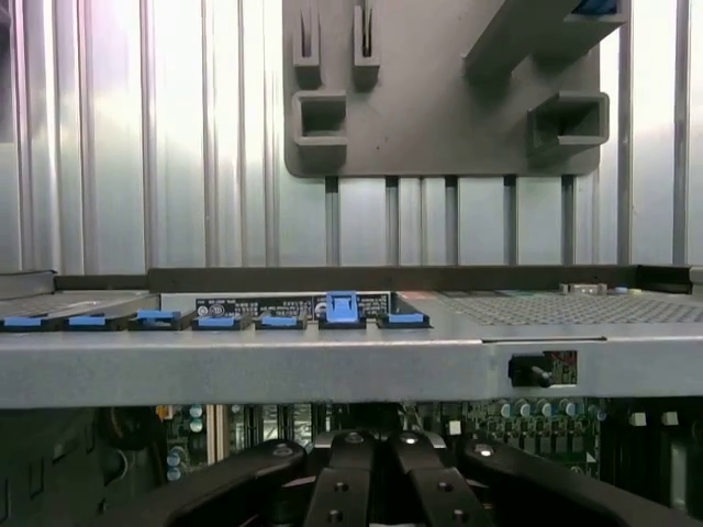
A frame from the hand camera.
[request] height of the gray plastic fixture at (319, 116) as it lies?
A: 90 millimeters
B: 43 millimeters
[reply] B
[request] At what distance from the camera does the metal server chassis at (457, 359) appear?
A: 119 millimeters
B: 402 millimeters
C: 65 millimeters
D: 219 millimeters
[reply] A
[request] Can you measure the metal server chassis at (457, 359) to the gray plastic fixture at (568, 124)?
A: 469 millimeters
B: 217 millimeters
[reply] B
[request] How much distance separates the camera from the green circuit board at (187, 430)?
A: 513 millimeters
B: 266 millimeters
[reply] B
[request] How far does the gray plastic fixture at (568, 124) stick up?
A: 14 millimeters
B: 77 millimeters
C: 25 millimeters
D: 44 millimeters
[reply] D
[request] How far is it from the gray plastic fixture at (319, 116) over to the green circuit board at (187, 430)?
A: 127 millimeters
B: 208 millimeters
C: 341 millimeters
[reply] B
